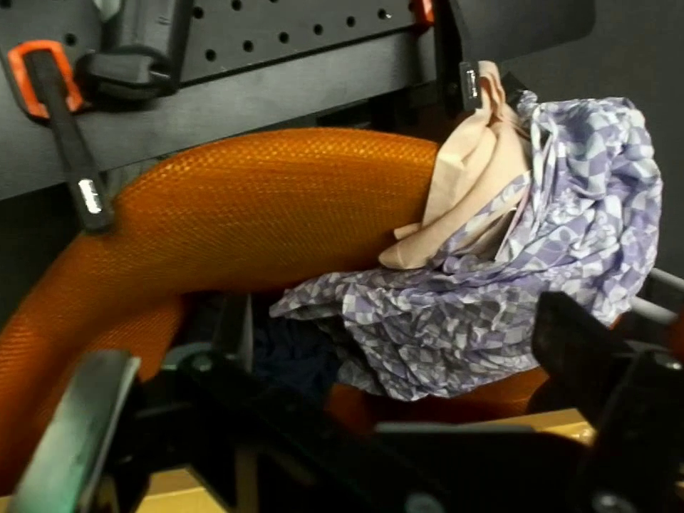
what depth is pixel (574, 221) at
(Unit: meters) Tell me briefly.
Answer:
The depth is 0.400m.
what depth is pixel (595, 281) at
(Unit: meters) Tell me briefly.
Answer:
The depth is 0.431m.
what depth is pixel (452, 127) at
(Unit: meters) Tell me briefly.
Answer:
The depth is 0.403m.
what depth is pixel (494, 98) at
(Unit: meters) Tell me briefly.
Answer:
The depth is 0.393m.
